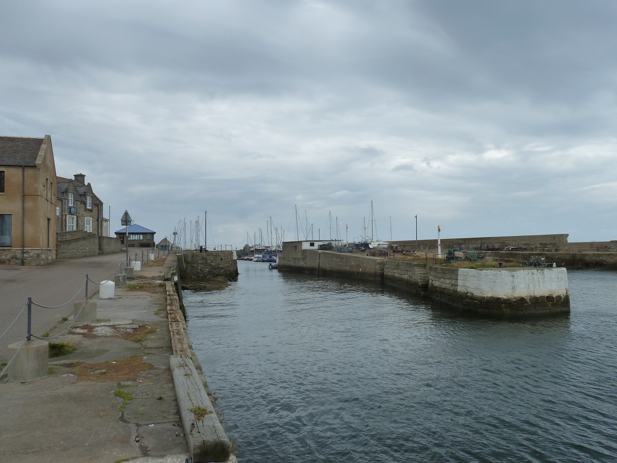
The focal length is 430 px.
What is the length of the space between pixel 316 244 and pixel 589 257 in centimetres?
3333

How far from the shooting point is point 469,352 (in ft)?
47.3

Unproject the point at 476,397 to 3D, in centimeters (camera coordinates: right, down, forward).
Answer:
(401, 397, 1023)

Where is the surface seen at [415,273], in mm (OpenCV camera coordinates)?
(7433, 2938, 29853)

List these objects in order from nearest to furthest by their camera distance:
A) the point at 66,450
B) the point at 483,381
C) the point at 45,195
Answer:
the point at 66,450 < the point at 483,381 < the point at 45,195

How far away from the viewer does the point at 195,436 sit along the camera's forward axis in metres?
4.19

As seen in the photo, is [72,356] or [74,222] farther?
[74,222]

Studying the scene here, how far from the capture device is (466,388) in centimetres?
1085

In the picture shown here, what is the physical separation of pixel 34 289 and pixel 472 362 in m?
15.8

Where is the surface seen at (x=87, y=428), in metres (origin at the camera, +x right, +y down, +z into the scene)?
(-2.49, 2.22, 4.80)

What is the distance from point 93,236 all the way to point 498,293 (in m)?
38.4

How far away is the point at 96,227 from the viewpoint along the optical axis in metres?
62.3

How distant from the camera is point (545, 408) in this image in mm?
9648

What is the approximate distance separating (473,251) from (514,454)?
26.6m

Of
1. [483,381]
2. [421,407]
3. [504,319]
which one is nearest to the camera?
[421,407]

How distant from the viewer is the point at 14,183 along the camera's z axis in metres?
26.7

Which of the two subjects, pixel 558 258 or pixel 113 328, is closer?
pixel 113 328

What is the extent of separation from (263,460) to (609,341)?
565 inches

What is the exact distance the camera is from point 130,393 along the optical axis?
591 centimetres

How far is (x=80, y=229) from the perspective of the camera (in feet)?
154

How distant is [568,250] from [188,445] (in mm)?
54572

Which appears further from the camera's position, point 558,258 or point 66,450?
point 558,258

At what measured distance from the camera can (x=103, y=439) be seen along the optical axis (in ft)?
15.0
